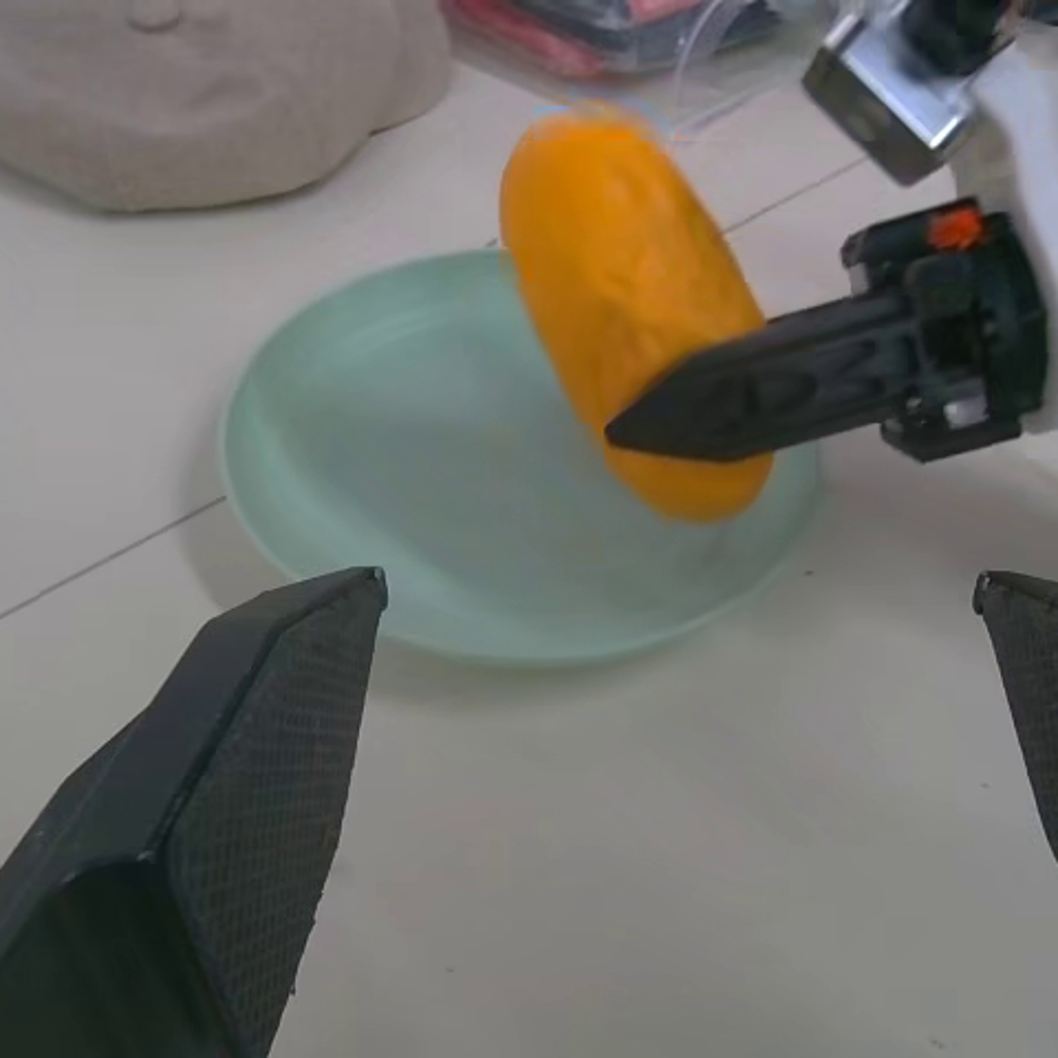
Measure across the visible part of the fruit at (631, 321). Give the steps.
Actual span ≈ 5.3 cm
Edges: (549, 361), (740, 270)
Span in pixels = √((740 - 549)² + (361 - 270)²) = 212 px
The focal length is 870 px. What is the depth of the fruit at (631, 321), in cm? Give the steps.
Distance from the camera = focal length × actual span / span in pixels = 870 × 5.3 / 212 = 21.8 cm
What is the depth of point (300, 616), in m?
0.081
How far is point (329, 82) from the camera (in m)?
0.384
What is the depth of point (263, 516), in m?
0.246
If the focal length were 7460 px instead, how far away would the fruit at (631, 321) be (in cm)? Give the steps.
Distance from the camera = focal length × actual span / span in pixels = 7460 × 5.3 / 212 = 186.5 cm
